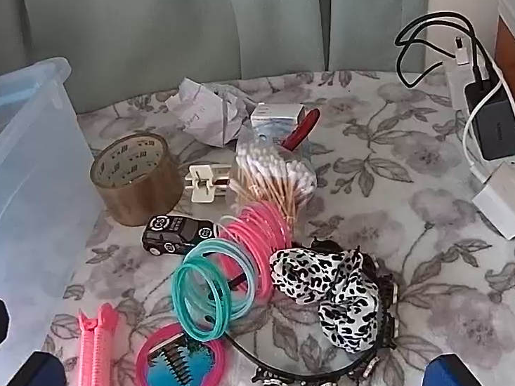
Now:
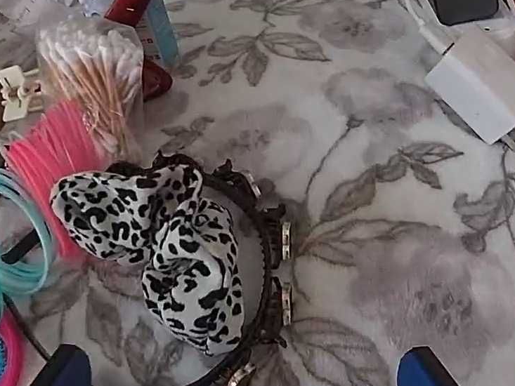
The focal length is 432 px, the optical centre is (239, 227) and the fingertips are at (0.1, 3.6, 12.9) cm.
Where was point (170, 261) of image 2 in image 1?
[347, 298]
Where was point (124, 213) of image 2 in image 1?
[319, 272]
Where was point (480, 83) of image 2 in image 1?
[504, 204]
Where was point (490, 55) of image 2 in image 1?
[512, 184]
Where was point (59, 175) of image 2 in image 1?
[273, 248]
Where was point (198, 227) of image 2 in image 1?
[362, 281]
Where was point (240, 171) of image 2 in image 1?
[366, 253]
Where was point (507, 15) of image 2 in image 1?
out of view
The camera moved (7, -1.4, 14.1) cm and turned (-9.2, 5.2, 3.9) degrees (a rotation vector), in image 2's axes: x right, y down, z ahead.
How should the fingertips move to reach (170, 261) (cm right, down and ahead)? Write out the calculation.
In image 1: (347, 298)
Lens distortion: small
Corrected for the turn = (347, 298) rotated by (9.2, -5.2, -3.9) degrees = (307, 221)
Disparity in x = 307 - 170 = 137 px
Pixels from centre = 307 - 239 = 68 px
Depth = (focal length * move right - pixels from centre * move ahead) / disparity = (432 * 7 - 68 * 14.1) / 137 = (3024 - 958.8) / 137 = 2065.2 / 137 = 15.1 cm
Right of the camera = (x - centre x) * depth / focal length = (170 - 239) * 15.1 / 432 = -2.4 cm
Down from the camera = (y - centre y) * depth / focal length = (261 - 227) * 15.1 / 432 = 1.2 cm
Offset = (right, down, depth) - fingertips = (-2.4, 1.2, 15.1) - (0.1, 3.6, 12.9) = (-2.5, -2.4, 2.2) cm
Would the fingertips close on that exact spot? no
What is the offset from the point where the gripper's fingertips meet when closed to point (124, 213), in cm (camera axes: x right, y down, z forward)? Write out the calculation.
In image 1: (319, 272)
Lens distortion: small
Corrected for the turn = (319, 272) rotated by (9.2, -5.2, -3.9) degrees = (279, 198)
Disparity in x = 279 - 124 = 155 px
Pixels from centre = 279 - 239 = 40 px
Depth = (focal length * move right - pixels from centre * move ahead) / disparity = (432 * 7 - 40 * 14.1) / 155 = (3024 - 564) / 155 = 2460 / 155 = 15.9 cm
Right of the camera: about -4.4 cm
Down from the camera: about -0.6 cm
Offset = (right, down, depth) - fingertips = (-4.4, -0.6, 15.9) - (0.1, 3.6, 12.9) = (-4.5, -4.2, 3.0) cm
Would the fingertips close on that exact spot? no
